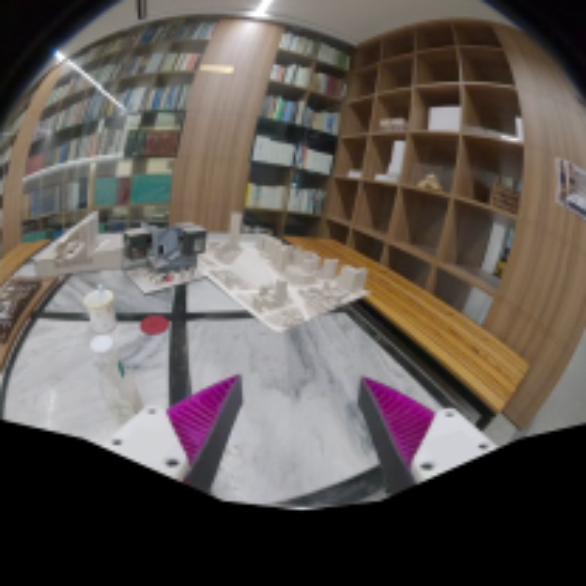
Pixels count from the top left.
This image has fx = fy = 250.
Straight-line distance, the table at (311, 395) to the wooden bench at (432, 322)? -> 88 cm.
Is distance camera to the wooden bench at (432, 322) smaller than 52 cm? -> No.
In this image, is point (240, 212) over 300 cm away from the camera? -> No.
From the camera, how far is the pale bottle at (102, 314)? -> 50 cm.
